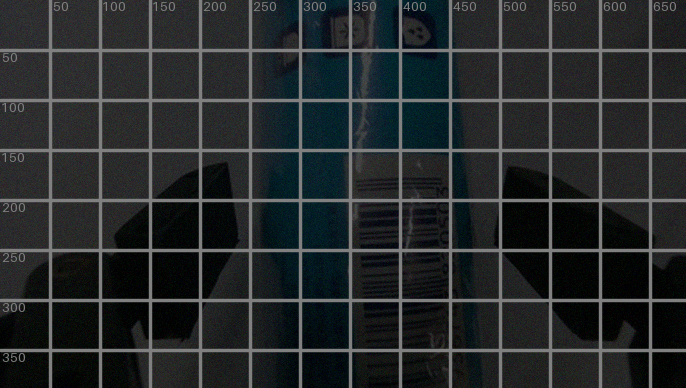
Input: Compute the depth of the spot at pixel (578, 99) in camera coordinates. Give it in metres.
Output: around 0.141 m
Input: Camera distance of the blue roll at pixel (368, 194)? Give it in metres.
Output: around 0.072 m
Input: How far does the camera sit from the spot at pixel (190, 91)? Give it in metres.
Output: around 0.133 m
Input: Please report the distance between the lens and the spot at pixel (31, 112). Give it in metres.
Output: around 0.129 m
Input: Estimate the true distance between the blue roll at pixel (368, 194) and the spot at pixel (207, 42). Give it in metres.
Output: around 0.104 m
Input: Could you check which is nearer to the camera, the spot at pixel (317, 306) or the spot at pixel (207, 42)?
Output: the spot at pixel (317, 306)
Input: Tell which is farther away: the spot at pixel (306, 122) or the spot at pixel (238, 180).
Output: the spot at pixel (238, 180)
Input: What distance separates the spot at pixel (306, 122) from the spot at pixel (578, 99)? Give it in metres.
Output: around 0.123 m
